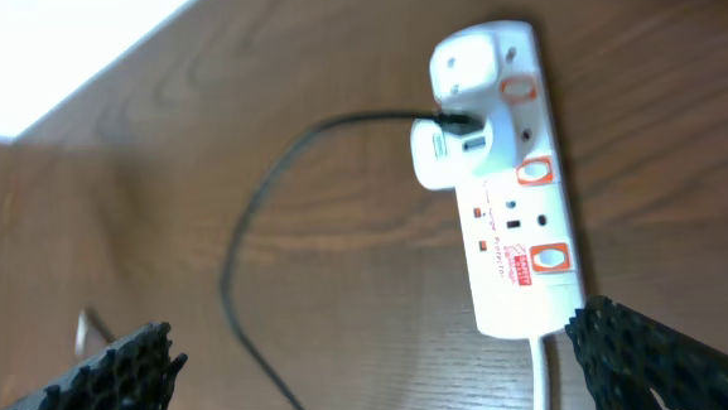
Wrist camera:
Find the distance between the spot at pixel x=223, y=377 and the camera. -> It's roughly 18.6 inches from the lens.
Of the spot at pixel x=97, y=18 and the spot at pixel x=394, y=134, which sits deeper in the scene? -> The spot at pixel x=97, y=18 is farther.
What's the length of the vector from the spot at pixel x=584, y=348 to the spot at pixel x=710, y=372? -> Approximately 1.1 inches.
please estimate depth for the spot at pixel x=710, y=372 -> I'd say 2.4 inches.
